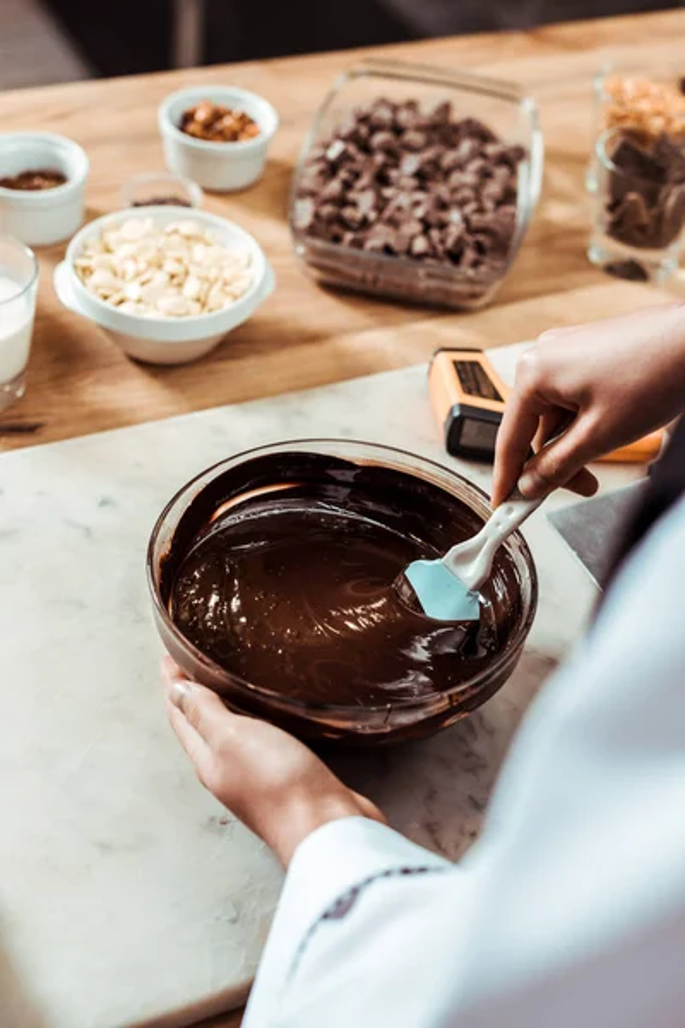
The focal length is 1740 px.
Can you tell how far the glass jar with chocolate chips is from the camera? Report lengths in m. 1.304
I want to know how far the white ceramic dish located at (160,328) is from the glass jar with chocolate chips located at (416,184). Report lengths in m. 0.279
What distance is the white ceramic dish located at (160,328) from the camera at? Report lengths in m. 1.127
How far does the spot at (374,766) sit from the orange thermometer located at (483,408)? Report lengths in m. 0.281
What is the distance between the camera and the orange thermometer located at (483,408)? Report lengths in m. 1.119
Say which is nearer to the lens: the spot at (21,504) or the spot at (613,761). spot at (613,761)
